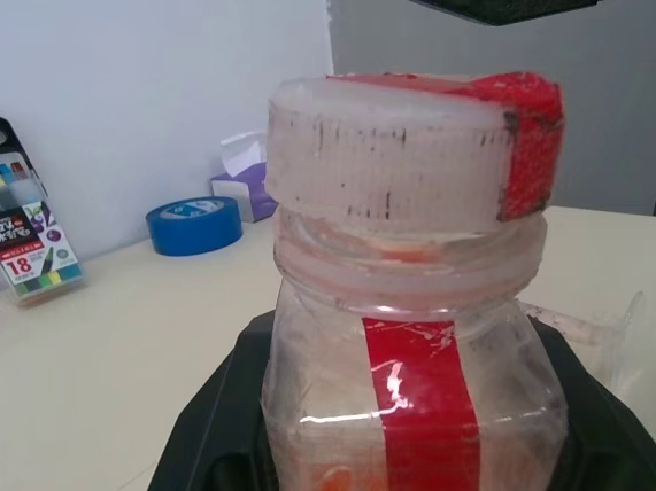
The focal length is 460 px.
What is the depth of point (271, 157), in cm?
6.2
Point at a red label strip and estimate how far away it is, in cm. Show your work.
Position in the image: (426, 410)
Opposite edges: (385, 438), (476, 426)
Size in the image = sqrt((476 - 385)**2 + (438 - 426)**2) = 92 px
Actual size ~ 1.1 cm
Depth = focal length * actual size / size in the image = 460 * 1.1 / 92 = 5.5 cm
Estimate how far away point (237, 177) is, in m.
0.655
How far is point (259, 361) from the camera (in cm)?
7.1
